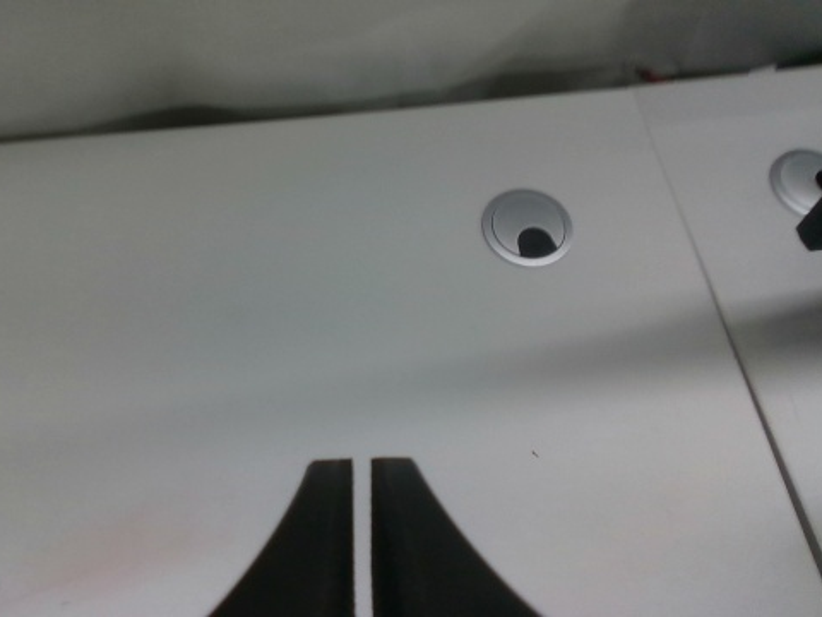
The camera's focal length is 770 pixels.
Grasp planning: width of the round grey grommet located at 526,220 (centimetres)? Spell it out. -> Six centimetres.
